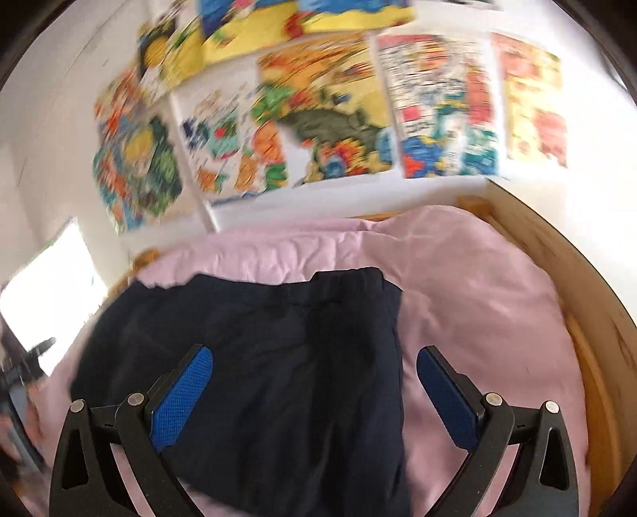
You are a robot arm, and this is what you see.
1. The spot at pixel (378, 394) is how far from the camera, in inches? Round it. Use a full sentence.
The camera sees the spot at pixel (378, 394) at a depth of 6 in.
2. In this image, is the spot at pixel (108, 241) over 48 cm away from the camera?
Yep
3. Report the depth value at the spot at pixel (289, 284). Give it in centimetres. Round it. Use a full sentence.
The distance from the camera to the spot at pixel (289, 284) is 30 cm.
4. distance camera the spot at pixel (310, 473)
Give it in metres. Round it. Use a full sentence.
In this image, the depth of the spot at pixel (310, 473) is roughly 0.13 m.
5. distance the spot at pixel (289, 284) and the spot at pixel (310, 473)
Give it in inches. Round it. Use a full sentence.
The 3D distance between the spot at pixel (289, 284) and the spot at pixel (310, 473) comes to 8 in.
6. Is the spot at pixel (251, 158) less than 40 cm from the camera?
Nope
